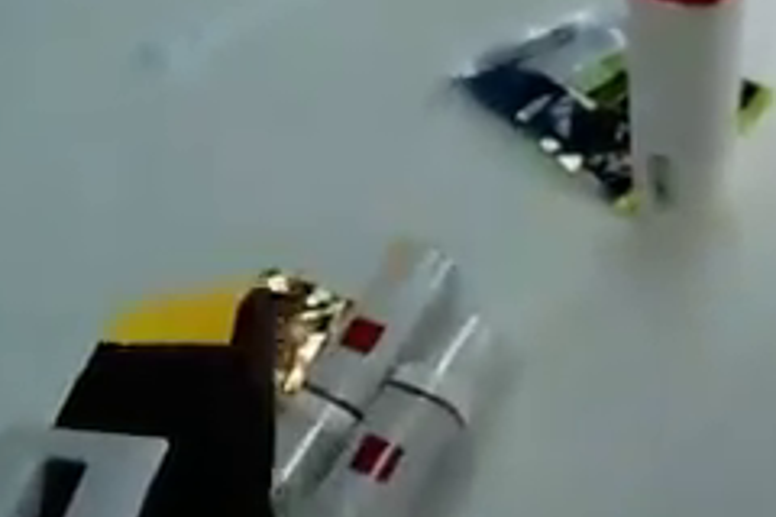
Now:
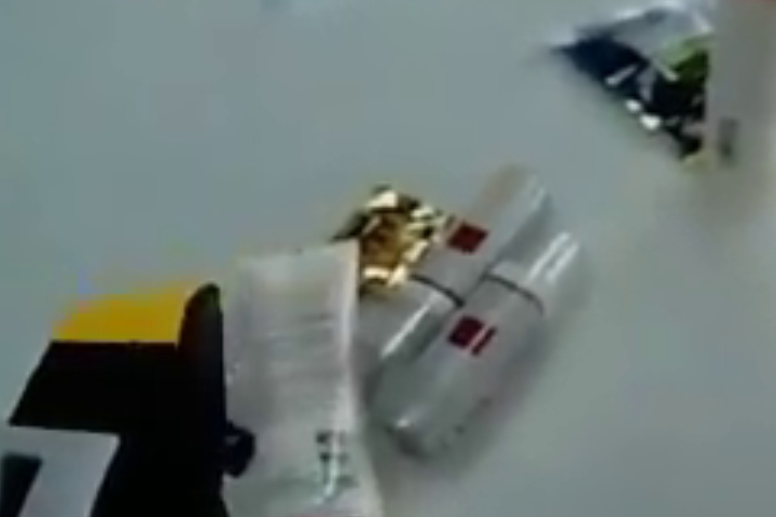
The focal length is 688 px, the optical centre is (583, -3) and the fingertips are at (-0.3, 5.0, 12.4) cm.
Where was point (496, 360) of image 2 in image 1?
[408, 483]
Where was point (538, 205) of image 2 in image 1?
[441, 284]
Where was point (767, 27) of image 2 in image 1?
[694, 41]
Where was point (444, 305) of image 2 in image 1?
[342, 420]
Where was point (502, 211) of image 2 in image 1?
[401, 296]
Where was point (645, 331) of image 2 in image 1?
[585, 422]
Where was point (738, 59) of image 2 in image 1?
[661, 81]
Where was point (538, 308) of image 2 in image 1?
[451, 412]
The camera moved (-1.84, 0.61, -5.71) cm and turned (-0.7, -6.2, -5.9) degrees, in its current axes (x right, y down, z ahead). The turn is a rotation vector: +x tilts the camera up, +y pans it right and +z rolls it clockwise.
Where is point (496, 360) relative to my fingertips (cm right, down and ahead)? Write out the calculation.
In image 1: (408, 483)
Lens distortion: too large to triangulate
Depth ~ 24.1 cm
Right of the camera ~ -3.4 cm
Down from the camera ~ 14.2 cm
From the fingertips = (right, down, depth) - fingertips = (-3.4, 14.2, 24.1) - (-0.3, 5.0, 12.4) = (-3.1, 9.2, 11.7) cm
Is that point where the fingertips would close? no
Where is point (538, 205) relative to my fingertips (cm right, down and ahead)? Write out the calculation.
In image 1: (441, 284)
Lens distortion: too large to triangulate
Depth ~ 31.7 cm
Right of the camera ~ -2.2 cm
Down from the camera ~ 9.9 cm
From the fingertips = (right, down, depth) - fingertips = (-2.2, 9.9, 31.7) - (-0.3, 5.0, 12.4) = (-1.9, 4.9, 19.3) cm
Is that point where the fingertips would close? no
